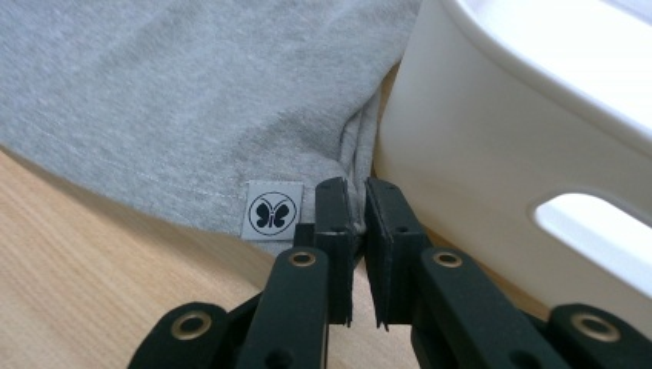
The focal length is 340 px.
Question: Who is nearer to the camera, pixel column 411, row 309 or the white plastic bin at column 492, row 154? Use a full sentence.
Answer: Of the white plastic bin at column 492, row 154 and pixel column 411, row 309, the one nearer the lens is pixel column 411, row 309.

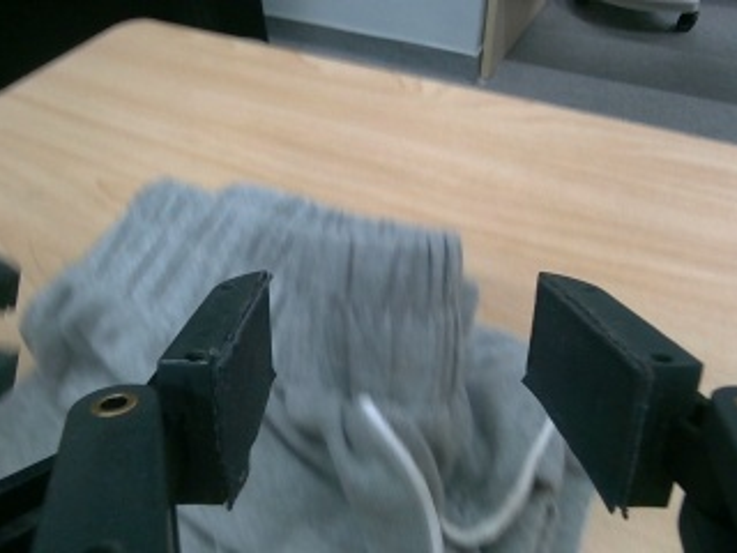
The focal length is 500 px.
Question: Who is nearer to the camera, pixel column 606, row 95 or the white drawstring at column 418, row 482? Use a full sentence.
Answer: Of the white drawstring at column 418, row 482 and pixel column 606, row 95, the one nearer the lens is the white drawstring at column 418, row 482.

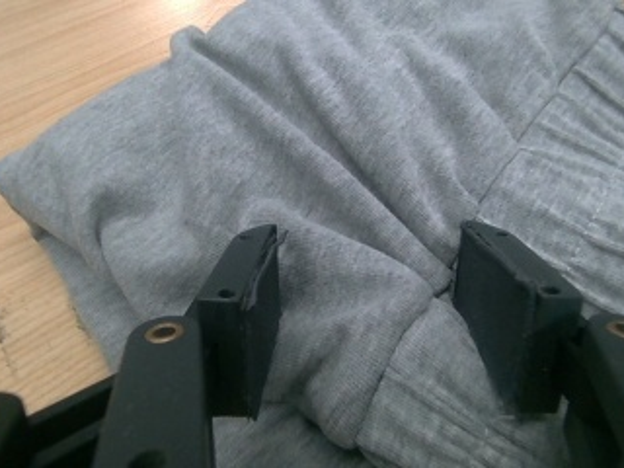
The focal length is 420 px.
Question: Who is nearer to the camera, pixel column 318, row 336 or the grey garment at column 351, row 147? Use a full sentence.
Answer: Of the grey garment at column 351, row 147 and pixel column 318, row 336, the one nearer the lens is pixel column 318, row 336.

